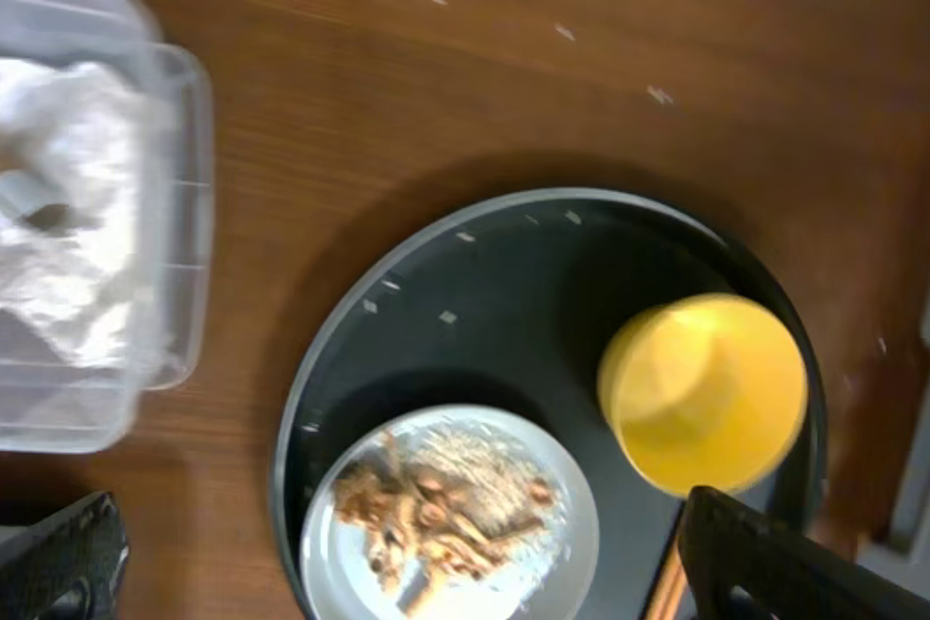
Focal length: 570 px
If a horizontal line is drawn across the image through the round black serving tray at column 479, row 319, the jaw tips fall below it.
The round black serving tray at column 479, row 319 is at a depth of 357 mm.
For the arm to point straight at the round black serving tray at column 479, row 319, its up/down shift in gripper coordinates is 85 mm down.
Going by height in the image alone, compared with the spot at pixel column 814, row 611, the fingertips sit higher.
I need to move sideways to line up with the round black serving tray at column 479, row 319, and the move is 45 mm right.
